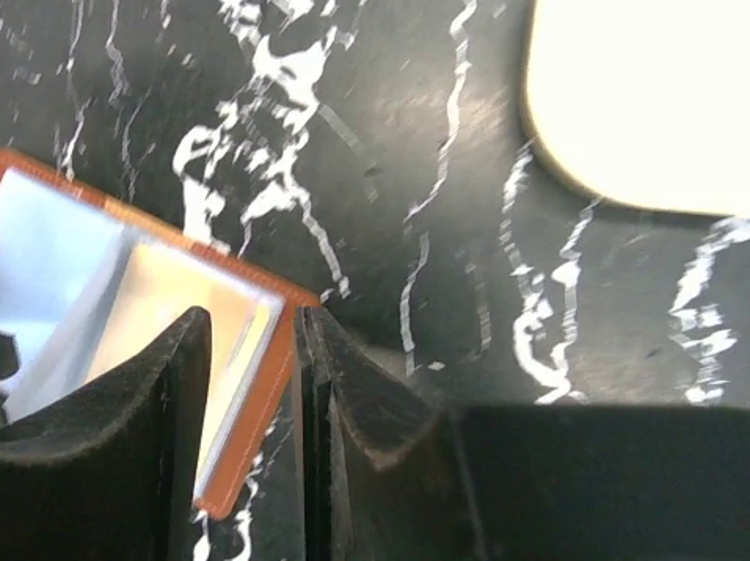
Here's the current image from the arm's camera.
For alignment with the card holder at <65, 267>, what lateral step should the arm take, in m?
0.082 m left
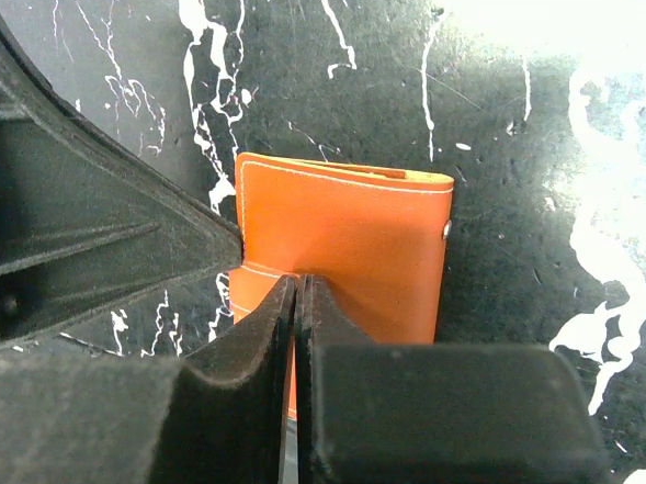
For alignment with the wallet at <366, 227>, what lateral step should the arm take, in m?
0.022 m right
